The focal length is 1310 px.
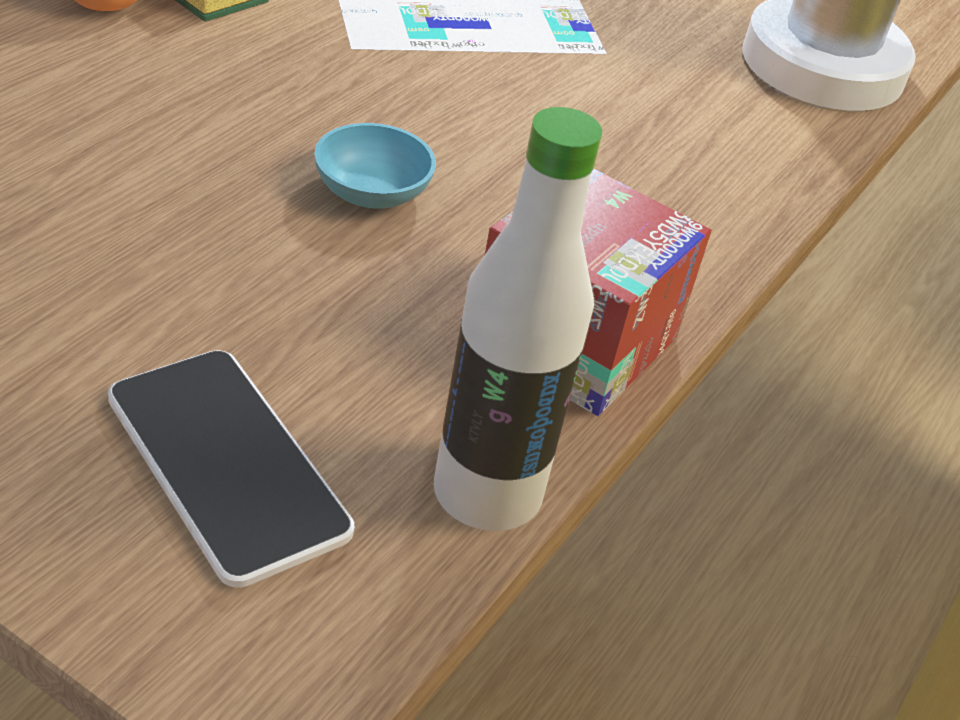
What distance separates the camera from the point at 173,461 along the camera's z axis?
2.234 ft

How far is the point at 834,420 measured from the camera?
6.469 ft

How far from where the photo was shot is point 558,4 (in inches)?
44.24

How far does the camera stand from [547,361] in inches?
23.91

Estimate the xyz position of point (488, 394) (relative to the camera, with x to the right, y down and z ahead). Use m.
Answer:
(0.004, 0.016, 0.624)

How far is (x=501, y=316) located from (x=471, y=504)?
0.126m

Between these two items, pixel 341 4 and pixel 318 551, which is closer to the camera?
pixel 318 551

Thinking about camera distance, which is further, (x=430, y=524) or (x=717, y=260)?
(x=717, y=260)

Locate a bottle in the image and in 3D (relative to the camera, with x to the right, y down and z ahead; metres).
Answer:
[521, 336], at (0.019, -0.011, 0.595)

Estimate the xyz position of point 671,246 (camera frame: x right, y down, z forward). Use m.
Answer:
(0.109, -0.064, 0.746)

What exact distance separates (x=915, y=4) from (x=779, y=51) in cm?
25.6

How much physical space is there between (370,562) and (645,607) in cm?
105.9

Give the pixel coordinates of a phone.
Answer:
(230, 467)

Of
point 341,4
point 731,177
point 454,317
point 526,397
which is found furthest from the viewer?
point 341,4

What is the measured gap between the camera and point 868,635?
1.682 m

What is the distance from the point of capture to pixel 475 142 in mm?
952

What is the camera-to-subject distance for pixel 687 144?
0.990 meters

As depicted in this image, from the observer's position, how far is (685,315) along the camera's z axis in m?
0.841

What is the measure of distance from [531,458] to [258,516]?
0.141m
